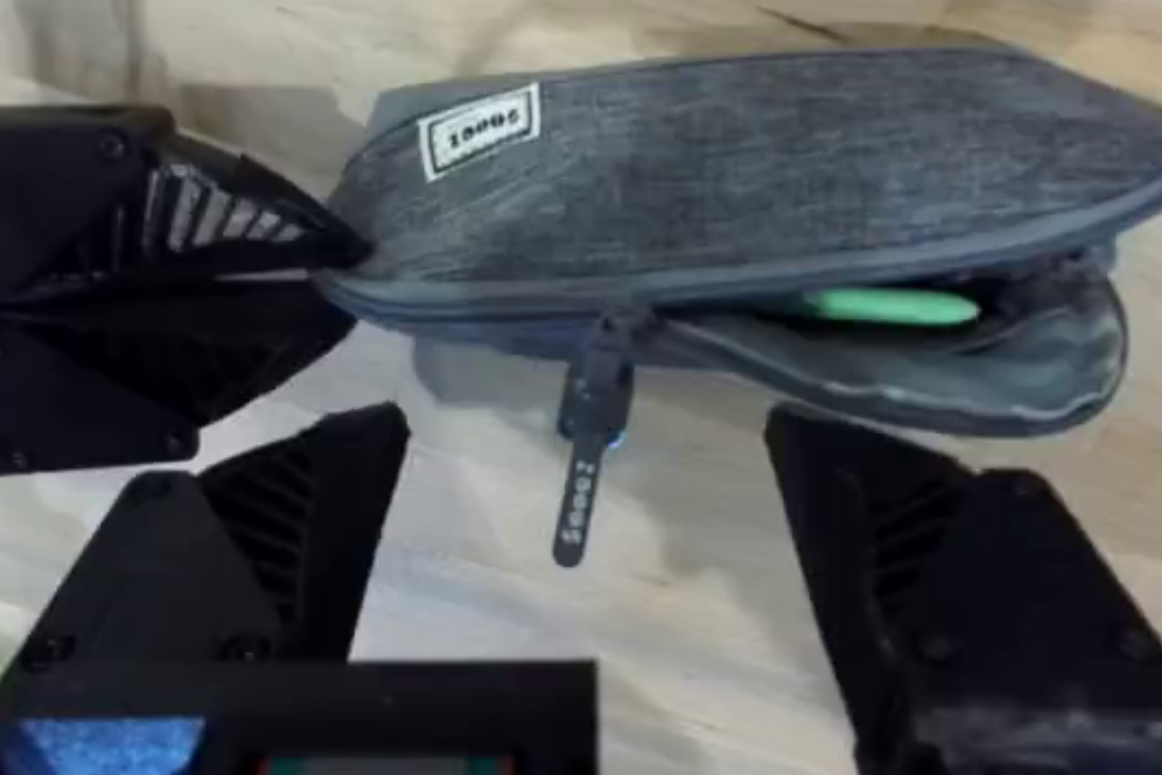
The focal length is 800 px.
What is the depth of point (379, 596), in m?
0.337
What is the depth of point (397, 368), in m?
0.300
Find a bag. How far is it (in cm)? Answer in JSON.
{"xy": [600, 213], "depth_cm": 19.3}
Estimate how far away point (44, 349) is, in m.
0.189
